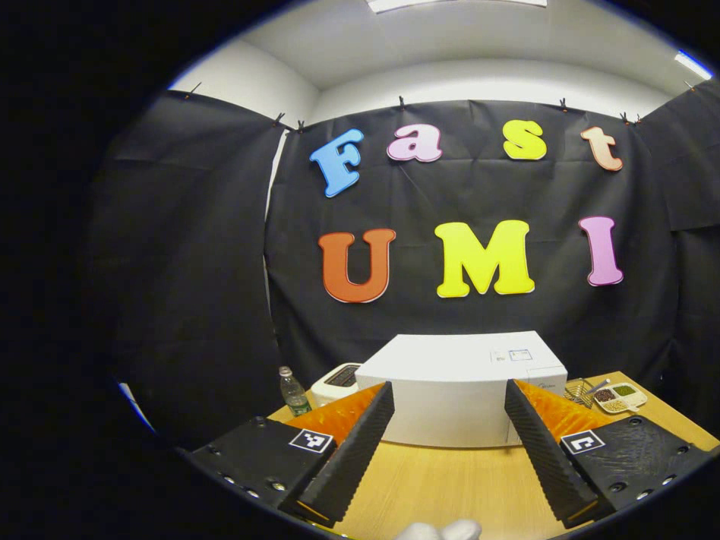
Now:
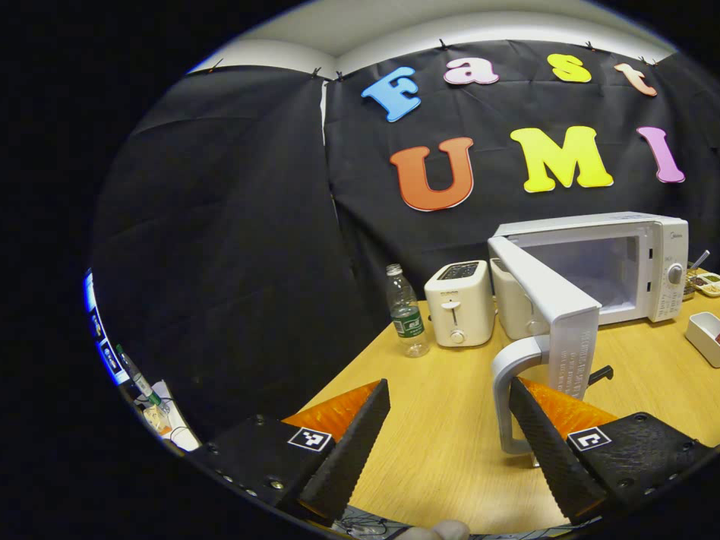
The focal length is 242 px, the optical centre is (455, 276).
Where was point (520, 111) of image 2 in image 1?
[452, 199]
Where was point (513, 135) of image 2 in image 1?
[437, 230]
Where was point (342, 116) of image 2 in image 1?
[289, 178]
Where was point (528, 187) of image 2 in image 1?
[440, 291]
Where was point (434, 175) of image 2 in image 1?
[354, 267]
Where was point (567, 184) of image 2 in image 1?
[482, 290]
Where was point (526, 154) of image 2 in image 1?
[446, 254]
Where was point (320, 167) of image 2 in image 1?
[259, 236]
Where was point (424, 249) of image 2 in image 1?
[338, 336]
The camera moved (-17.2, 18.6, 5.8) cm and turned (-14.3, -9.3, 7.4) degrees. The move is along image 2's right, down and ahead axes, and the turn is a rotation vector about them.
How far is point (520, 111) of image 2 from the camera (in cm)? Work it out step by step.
Same point in image 1: (452, 199)
Lens distortion: too large to triangulate
Estimated depth ≈ 67.5 cm
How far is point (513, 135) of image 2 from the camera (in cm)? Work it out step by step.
Same point in image 1: (437, 230)
Lens distortion: too large to triangulate
Estimated depth ≈ 71.0 cm
